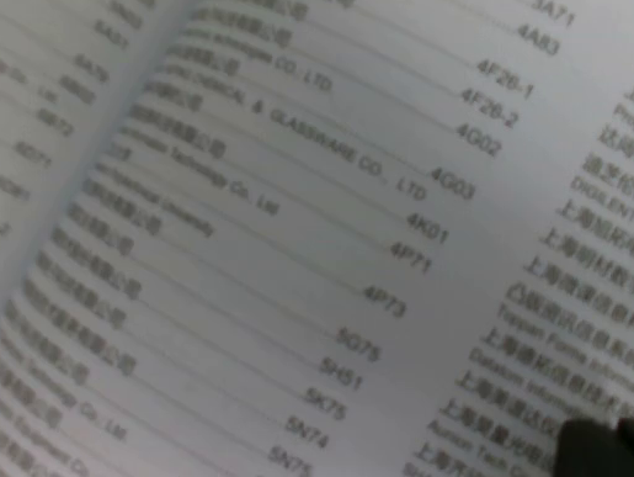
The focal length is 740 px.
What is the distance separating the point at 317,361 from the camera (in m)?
0.120

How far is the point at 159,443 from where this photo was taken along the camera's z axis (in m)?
0.121

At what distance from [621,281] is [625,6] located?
1.76 inches

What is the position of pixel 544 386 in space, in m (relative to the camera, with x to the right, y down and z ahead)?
(0.036, 0.024, 0.119)

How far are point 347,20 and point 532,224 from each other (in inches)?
1.79

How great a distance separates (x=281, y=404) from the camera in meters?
0.120

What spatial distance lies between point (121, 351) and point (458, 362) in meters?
0.055

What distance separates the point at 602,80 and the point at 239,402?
7.9 cm

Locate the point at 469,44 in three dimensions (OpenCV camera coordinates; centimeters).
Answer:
(2.5, -3.1, 12.4)

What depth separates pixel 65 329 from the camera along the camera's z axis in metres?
0.128

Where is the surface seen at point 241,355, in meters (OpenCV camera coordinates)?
(-0.012, 0.019, 0.122)

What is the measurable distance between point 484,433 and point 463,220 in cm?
3.4

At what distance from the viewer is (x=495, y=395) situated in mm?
119

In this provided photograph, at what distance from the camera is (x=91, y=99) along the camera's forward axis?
0.143m

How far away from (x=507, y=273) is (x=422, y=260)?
0.014m

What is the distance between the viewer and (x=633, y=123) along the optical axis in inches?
4.83

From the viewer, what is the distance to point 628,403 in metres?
0.119

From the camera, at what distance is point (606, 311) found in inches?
4.71
